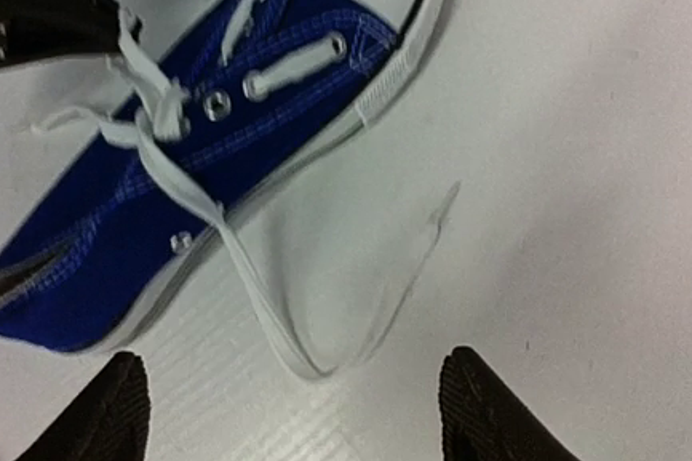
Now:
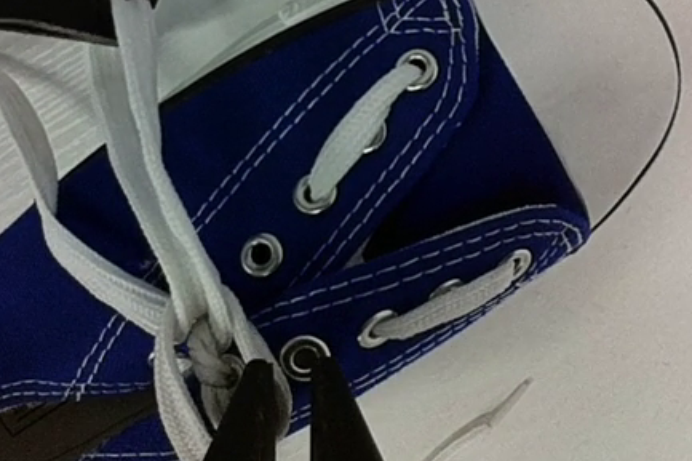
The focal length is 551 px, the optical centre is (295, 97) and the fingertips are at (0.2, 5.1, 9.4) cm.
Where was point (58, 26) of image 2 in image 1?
[91, 20]
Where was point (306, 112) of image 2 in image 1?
[215, 35]
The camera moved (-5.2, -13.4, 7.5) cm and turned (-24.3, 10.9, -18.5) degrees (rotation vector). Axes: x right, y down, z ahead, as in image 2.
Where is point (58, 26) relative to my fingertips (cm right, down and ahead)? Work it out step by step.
Match in image 1: (91, 20)
Lens distortion: significant, but it mostly cancels in the depth
With the camera's turn undone = (91, 20) rotated by (24.3, -10.9, 18.5) degrees = (-6, -380)
Disparity in y = -380 - 26 = -406 px
Pixels from centre = -380 - 97 = -477 px
Depth = (focal length * move down - pixels from centre * move ahead) / disparity = (551 * (-13.4) - (-477) * 7.5) / (-406) = (-7383.4 - (-3577.5)) / (-406) = -3805.9 / (-406) = 9.4 cm
Right of the camera ~ -4.3 cm
Down from the camera ~ -1.3 cm
From the fingertips = (right, down, depth) - fingertips = (-4.3, -1.3, 9.4) - (0.2, 5.1, 9.4) = (-4.5, -6.4, 0.0) cm
Between the fingers? no
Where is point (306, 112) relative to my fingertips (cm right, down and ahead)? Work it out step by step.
Match in image 1: (215, 35)
Lens distortion: small
With the camera's turn undone = (215, 35) rotated by (24.3, -10.9, 18.5) degrees = (153, -286)
Disparity in y = -286 - 112 = -398 px
Pixels from centre = -286 - 97 = -383 px
Depth = (focal length * move down - pixels from centre * move ahead) / disparity = (551 * (-13.4) - (-383) * 7.5) / (-398) = (-7383.4 - (-2872.5)) / (-398) = -4510.9 / (-398) = 11.3 cm
Right of the camera = (x - centre x) * depth / focal length = (306 - 295) * 11.3 / 551 = 0.2 cm
Down from the camera = (y - centre y) * depth / focal length = (112 - 97) * 11.3 / 551 = 0.3 cm
From the fingertips = (right, down, depth) - fingertips = (0.2, 0.3, 11.3) - (0.2, 5.1, 9.4) = (0.0, -4.8, 1.9) cm
Between the fingers? no
